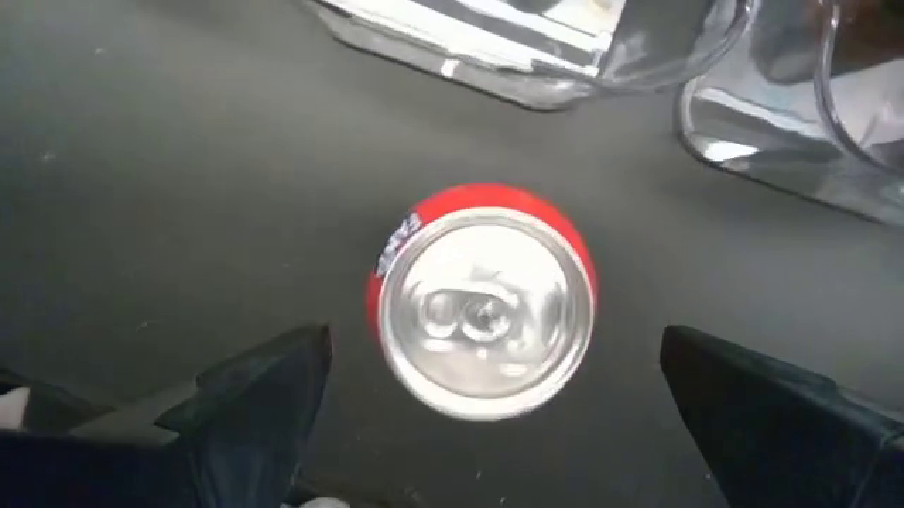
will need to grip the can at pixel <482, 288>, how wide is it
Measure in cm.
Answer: 6.0 centimetres
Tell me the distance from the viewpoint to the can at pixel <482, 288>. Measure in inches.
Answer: 4.6 inches
